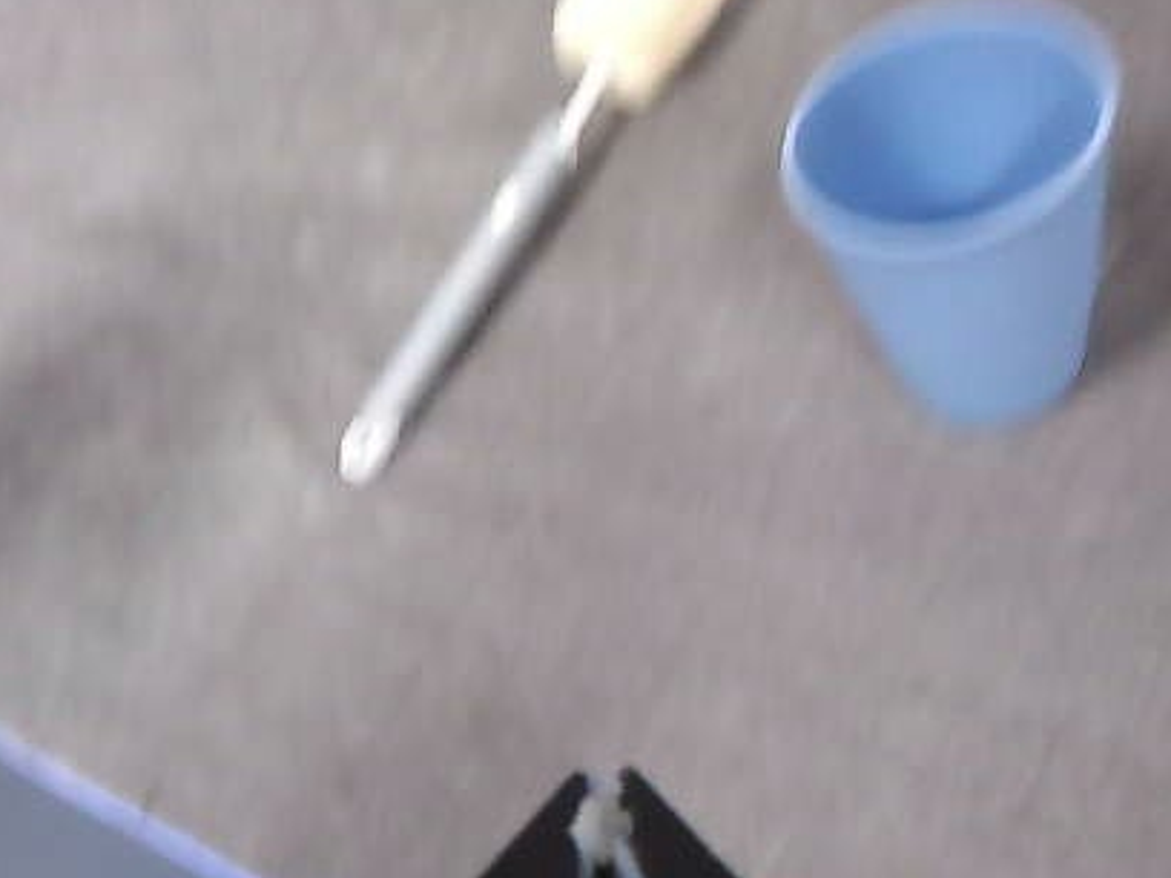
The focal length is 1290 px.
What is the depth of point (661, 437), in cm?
45.0
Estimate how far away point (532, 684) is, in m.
0.423
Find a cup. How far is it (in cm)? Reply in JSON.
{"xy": [948, 144], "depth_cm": 37.8}
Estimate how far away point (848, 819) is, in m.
0.365
